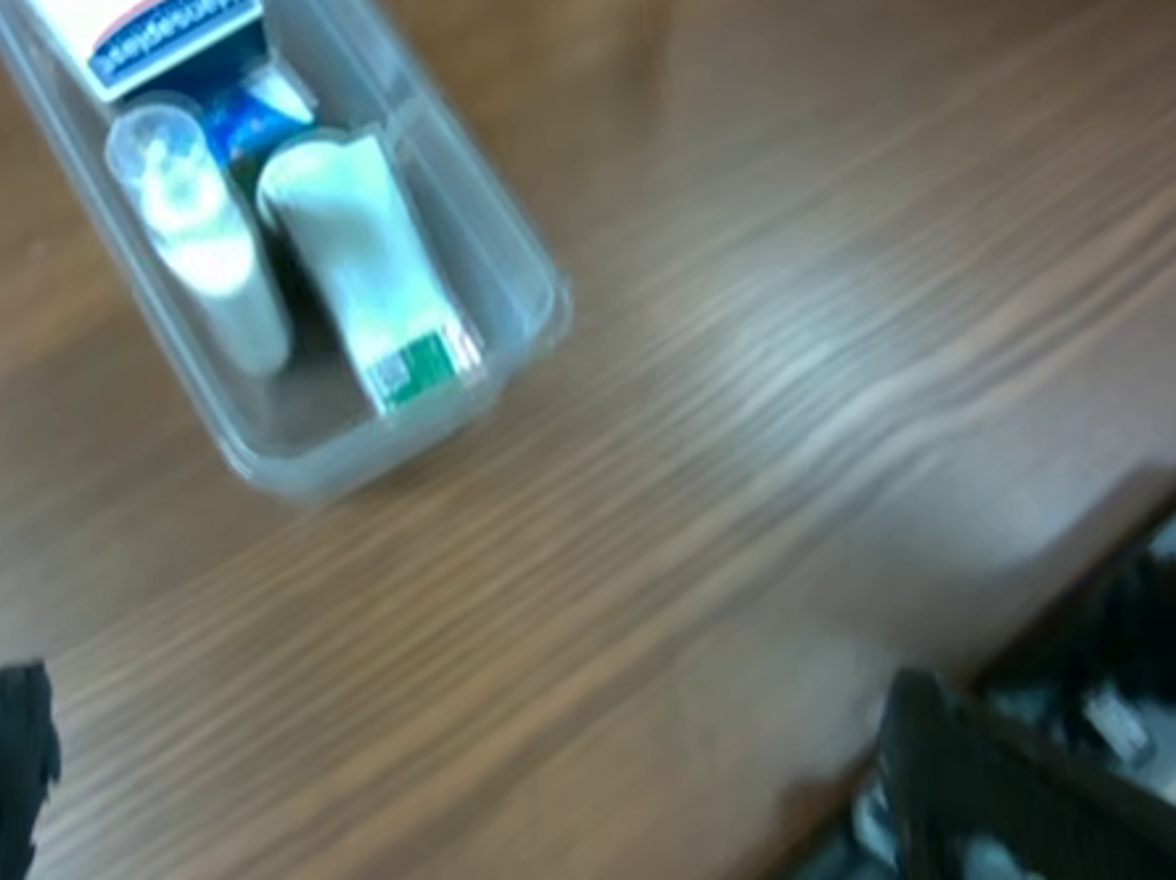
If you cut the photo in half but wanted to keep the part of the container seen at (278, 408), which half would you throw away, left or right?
right
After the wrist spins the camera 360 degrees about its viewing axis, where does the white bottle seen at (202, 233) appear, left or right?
left
